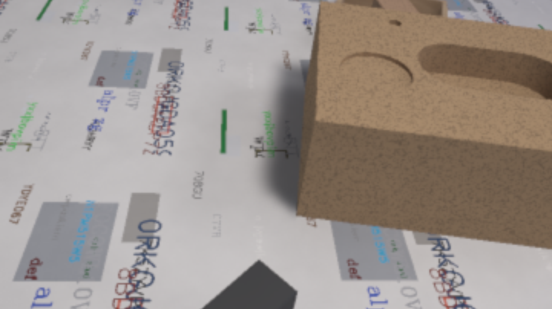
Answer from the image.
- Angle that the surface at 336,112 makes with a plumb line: 90 deg
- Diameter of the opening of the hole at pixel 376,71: 4 centimetres
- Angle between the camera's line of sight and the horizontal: 43 deg
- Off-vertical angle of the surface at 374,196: 0 deg
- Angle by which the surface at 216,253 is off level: 0 deg
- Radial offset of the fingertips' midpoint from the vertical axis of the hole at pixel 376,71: 20 centimetres
